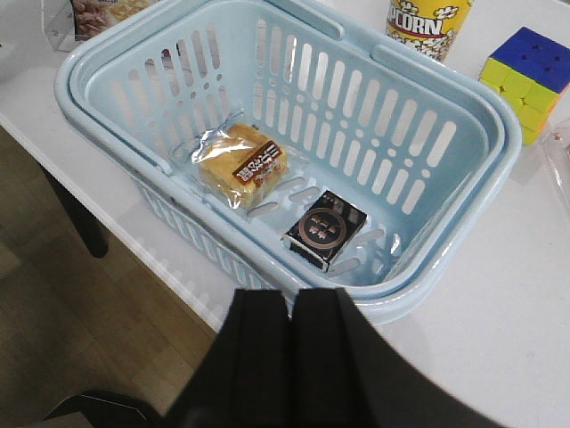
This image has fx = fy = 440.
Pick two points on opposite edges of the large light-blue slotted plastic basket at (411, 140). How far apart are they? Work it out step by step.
Physical size ≈ 31.5 cm
Edges: (82, 45), (462, 236)
Size in pixels = sqrt((462 - 82)^2 + (236 - 45)^2) = 425 px
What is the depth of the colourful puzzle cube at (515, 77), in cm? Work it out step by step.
Physical size ≈ 8.9 cm
Edges: (487, 60), (556, 102)
Size in pixels = sqrt((556 - 487)^2 + (102 - 60)^2) = 81 px
Depth = focal length * physical size / size in pixels = 440 * 8.9 / 81 = 48.3 cm
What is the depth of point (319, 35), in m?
0.399
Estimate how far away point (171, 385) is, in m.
1.103
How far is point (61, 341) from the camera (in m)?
1.155
